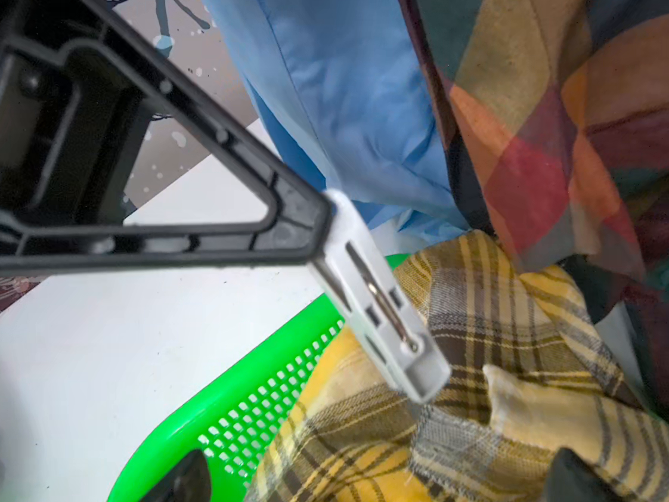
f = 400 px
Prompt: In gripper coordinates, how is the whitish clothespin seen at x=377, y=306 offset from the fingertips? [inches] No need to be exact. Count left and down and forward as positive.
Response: [0, -1, 1]

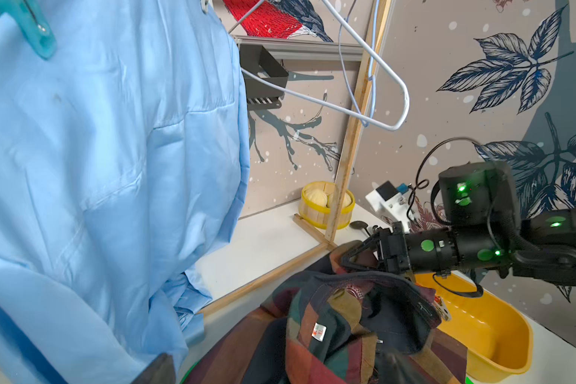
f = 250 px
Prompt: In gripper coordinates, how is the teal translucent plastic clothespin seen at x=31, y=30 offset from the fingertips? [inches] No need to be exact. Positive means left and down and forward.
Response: [5, -4, 3]

